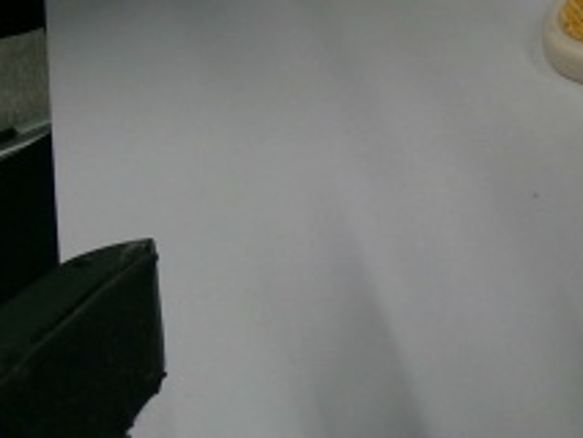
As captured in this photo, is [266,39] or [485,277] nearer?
[485,277]

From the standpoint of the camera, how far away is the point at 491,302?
0.140m

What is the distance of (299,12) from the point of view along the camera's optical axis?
0.724 ft

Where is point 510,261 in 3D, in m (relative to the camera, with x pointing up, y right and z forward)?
(-0.011, 0.055, 0.144)

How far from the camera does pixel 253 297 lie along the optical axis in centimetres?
16.4

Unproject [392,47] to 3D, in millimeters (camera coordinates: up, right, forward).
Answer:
(57, 34, 196)

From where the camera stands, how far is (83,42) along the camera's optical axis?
253mm

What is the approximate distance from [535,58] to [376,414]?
116 millimetres

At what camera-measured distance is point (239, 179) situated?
0.617 feet

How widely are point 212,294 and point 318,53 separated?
9.1cm

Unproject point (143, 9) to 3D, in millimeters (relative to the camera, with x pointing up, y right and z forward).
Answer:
(85, -58, 253)

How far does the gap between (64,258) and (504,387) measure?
13.5cm

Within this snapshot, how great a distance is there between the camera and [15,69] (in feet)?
3.710

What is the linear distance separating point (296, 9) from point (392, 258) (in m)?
0.113

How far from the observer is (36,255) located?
251 mm

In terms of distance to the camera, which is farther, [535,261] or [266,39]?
[266,39]

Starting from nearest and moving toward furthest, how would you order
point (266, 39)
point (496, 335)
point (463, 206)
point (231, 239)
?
1. point (496, 335)
2. point (463, 206)
3. point (231, 239)
4. point (266, 39)

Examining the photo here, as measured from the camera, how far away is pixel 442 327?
0.142m

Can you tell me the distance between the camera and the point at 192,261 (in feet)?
0.582

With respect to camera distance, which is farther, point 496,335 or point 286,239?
point 286,239

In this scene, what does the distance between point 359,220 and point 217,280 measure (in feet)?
0.141

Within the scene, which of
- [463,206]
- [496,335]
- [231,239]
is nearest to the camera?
[496,335]

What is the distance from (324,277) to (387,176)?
0.115ft
